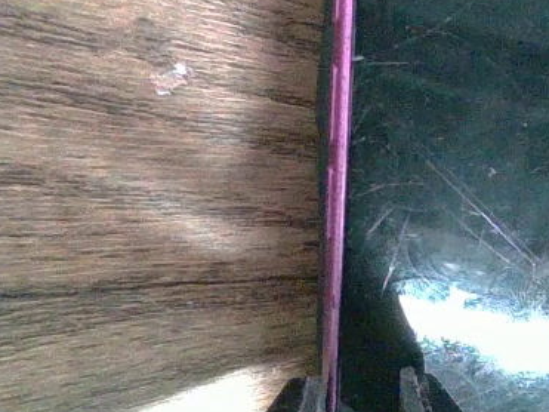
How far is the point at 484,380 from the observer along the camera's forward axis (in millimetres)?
104

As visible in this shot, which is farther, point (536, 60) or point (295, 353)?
point (295, 353)

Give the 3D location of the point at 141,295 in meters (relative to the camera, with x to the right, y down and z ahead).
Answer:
(-0.020, 0.014, 0.092)

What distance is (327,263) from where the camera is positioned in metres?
0.10

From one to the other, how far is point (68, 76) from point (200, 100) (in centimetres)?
1.7

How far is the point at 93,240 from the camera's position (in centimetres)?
8.6

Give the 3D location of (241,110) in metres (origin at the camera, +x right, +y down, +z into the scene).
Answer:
(-0.005, -0.014, 0.089)

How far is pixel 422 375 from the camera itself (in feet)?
0.29

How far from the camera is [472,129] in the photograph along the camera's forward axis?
3.58 inches

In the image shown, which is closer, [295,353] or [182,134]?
[182,134]

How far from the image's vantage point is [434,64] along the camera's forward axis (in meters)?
0.09

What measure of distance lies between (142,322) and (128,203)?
0.02 m

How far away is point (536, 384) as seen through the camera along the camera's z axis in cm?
10.6

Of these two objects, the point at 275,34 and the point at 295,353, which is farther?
the point at 295,353

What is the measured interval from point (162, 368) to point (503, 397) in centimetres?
6.3

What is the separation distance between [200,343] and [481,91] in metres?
0.06

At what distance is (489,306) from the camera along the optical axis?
0.326 feet

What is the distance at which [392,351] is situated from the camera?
3.91 inches

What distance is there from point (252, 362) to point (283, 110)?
1.78 inches

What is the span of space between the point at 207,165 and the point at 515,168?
51 mm

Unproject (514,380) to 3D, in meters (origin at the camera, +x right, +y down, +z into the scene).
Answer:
(0.045, 0.033, 0.105)
